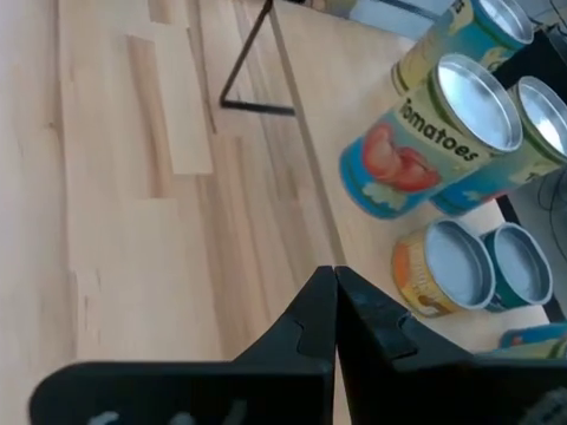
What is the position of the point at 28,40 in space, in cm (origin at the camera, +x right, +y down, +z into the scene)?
(-24.5, -16.6, 38.1)

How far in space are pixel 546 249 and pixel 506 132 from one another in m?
2.350

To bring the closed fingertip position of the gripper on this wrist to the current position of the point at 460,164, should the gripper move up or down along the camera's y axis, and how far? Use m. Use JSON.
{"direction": "up", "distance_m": 0.047}

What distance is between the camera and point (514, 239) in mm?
299

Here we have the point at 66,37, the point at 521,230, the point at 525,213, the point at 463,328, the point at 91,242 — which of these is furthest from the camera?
the point at 525,213

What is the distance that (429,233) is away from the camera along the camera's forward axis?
0.251 meters

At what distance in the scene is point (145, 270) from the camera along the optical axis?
0.339m

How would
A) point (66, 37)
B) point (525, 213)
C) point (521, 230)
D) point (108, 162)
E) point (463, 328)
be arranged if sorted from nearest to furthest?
point (463, 328), point (521, 230), point (108, 162), point (66, 37), point (525, 213)

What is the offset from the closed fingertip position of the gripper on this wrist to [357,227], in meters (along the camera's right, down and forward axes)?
(0.036, -0.009, 0.160)

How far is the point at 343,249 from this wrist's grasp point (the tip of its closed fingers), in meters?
0.150

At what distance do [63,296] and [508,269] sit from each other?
338 mm

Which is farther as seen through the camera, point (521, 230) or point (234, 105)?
point (234, 105)

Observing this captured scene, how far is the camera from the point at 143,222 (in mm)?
355

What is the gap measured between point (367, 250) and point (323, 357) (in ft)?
0.692

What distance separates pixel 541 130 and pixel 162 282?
1.024ft

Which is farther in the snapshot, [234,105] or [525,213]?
[525,213]

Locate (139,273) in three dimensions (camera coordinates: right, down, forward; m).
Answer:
(-0.123, 0.052, 0.335)

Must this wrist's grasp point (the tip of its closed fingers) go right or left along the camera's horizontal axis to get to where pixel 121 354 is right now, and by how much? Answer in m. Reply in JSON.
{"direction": "left", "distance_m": 0.142}

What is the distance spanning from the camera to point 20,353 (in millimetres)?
278

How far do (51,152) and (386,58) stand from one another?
12.72 inches

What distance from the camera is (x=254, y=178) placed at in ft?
1.408

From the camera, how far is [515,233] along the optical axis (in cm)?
29.8

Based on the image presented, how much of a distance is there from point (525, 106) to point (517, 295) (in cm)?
13.1

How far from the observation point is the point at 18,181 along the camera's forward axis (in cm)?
32.5

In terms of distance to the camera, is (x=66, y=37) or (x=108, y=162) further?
(x=66, y=37)

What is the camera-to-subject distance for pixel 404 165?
0.235m

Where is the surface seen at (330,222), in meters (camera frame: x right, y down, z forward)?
(0.033, 0.007, 0.267)
